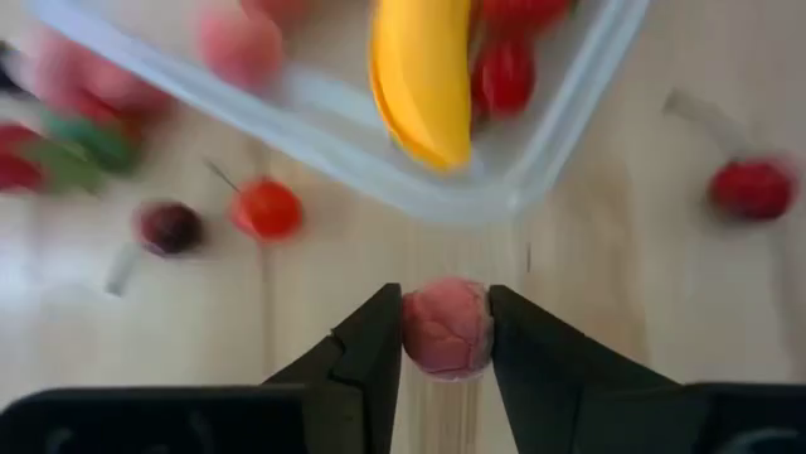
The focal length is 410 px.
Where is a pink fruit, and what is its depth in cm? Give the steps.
Pixel: (445, 329)
Endpoints: (447, 278), (447, 380)
Span in pixels = 380 - 278 = 102 px
Actual span ≈ 2.3 cm
Distance from the camera = focal length · actual span / span in pixels = 410 · 2.3 / 102 = 9.2 cm
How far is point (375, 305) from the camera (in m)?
0.09
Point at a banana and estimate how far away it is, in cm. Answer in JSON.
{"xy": [422, 76], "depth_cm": 13.6}
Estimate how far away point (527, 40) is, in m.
0.15
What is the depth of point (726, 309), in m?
0.14
